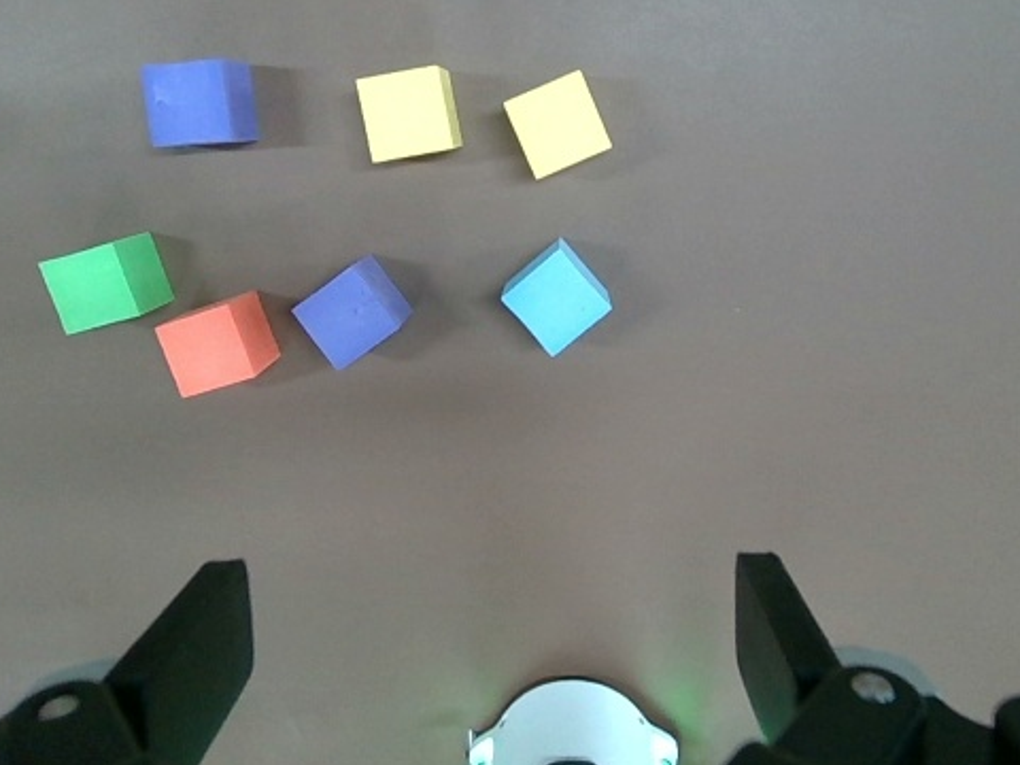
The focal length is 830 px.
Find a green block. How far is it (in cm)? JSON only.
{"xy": [111, 283], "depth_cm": 61.8}
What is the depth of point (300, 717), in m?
0.752
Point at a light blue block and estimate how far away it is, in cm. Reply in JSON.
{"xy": [555, 294], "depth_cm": 61.8}
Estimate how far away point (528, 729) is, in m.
0.703
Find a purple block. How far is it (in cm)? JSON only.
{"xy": [358, 309], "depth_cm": 62.3}
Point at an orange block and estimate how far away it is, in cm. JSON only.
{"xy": [215, 347], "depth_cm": 62.9}
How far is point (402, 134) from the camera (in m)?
0.595
